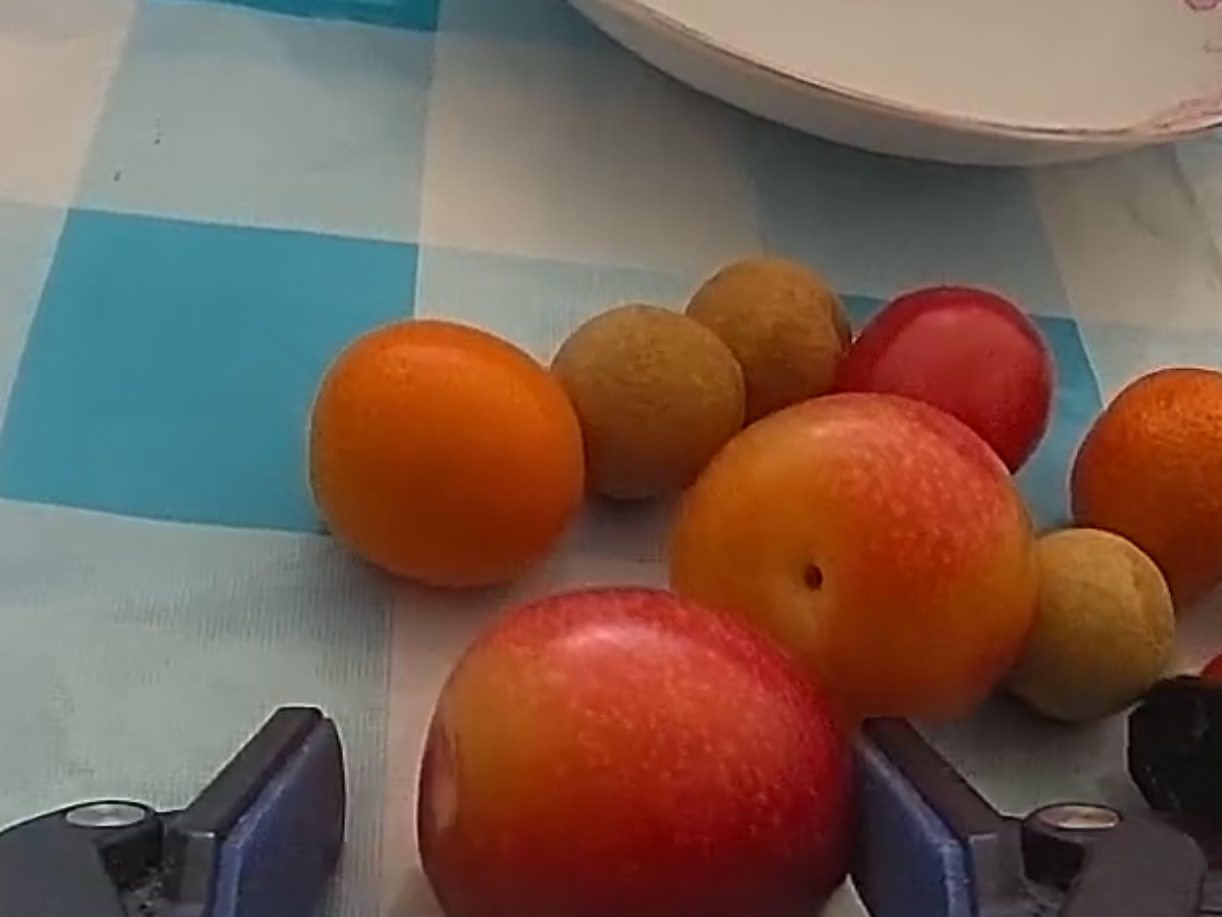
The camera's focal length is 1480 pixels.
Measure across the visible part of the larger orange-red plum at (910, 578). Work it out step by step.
True span ≈ 4.4 cm
Edge pixels: (730, 438), (1015, 660)
Span in the image = √((1015 - 730)² + (660 - 438)²) = 361 px
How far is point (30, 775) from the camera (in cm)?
16.3
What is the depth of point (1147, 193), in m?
0.276
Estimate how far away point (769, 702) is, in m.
0.144
